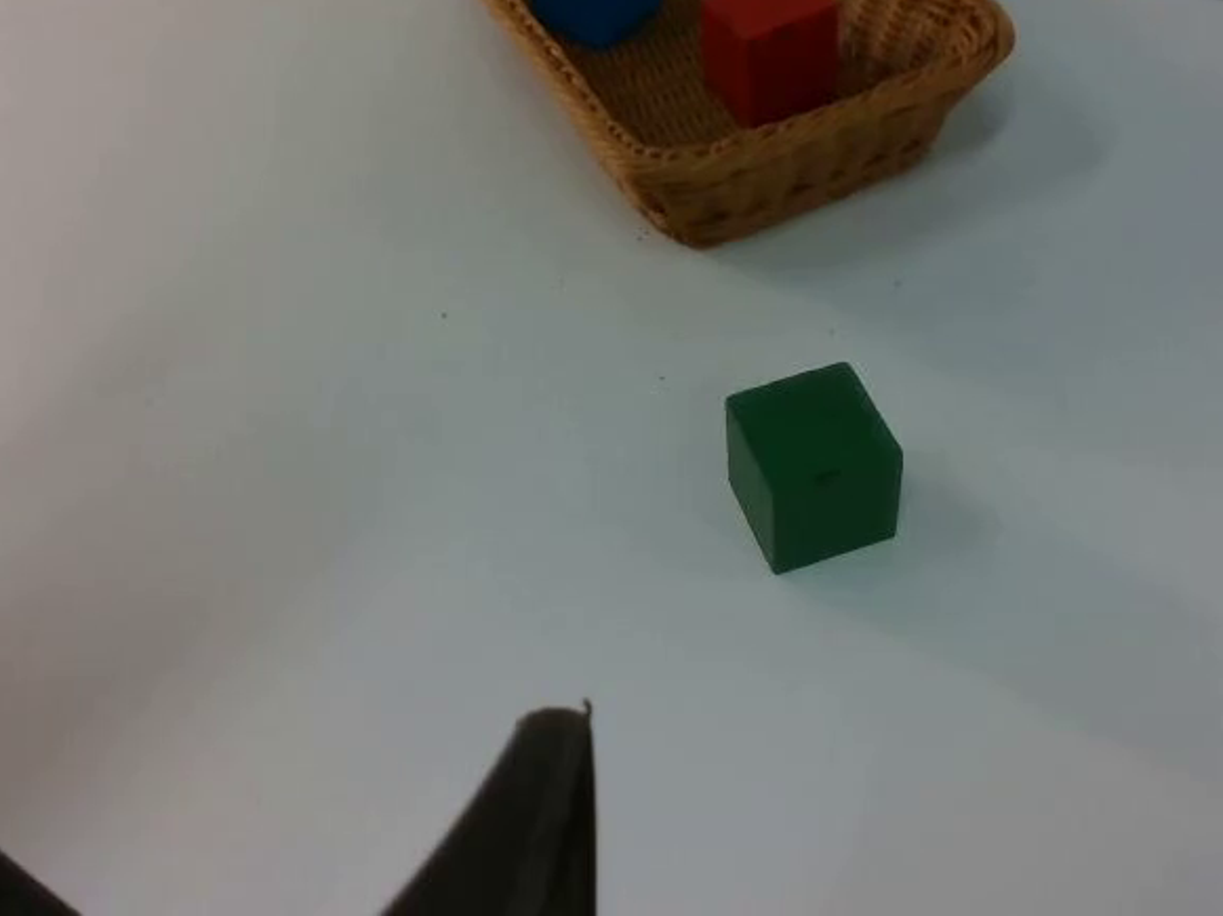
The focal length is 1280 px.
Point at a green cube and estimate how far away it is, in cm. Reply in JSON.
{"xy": [815, 458], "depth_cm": 43.9}
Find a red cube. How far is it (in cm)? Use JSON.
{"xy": [769, 22], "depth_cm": 58.8}
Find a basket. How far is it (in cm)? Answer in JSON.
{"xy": [925, 32], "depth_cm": 61.2}
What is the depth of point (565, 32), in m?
0.687
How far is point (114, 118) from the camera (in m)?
0.692
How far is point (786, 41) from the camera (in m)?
0.591
